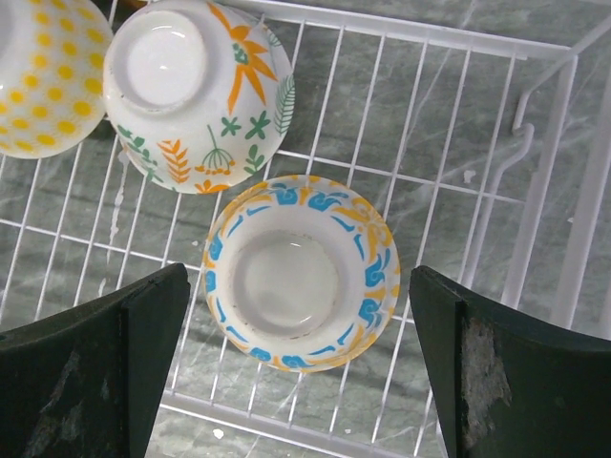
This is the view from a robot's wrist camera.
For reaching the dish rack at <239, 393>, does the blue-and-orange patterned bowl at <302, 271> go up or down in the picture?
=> Down.
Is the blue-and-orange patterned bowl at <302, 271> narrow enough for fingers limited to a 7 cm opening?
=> No.
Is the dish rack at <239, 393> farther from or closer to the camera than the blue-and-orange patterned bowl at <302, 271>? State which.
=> Farther.
